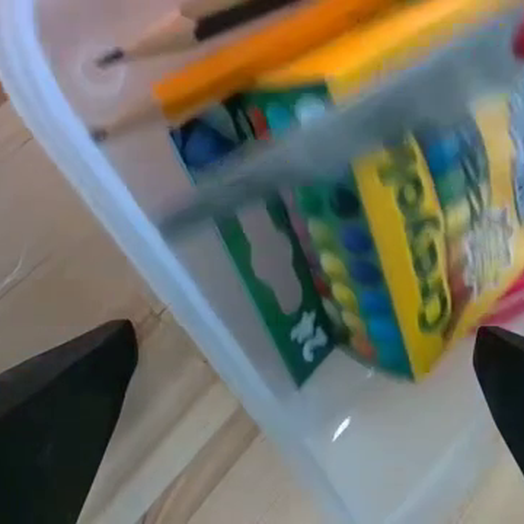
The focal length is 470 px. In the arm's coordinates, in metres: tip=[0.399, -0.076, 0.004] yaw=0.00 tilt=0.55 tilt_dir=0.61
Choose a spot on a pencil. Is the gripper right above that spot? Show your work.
Pencil: at (171, 28)
Going straight down, the gripper lands at: (285, 338)
Error right in the image ~ -0.028 m
Error up in the image ~ 0.073 m
Image right, in the arm's axes = (cos(yaw), sin(yaw)) = (cos(0.00), sin(0.00)) = (1.000, 0.000)
Image up, in the arm's axes = (-sin(yaw), cos(yaw)) = (0.000, 1.000)
Move = error right * image right + error up * image up = -0.028 * (1.000, 0.000) + 0.073 * (0.000, 1.000) = (-0.028, 0.073) m
New position = tip + move = (0.399, -0.076) + (-0.028, 0.073) = (0.371, -0.003) m
Distance to move = sqrt((-0.028)**2 + 0.073**2) = 0.078 m
Lined up (within 0.02 m)? 0.078 >= 0.02, so no
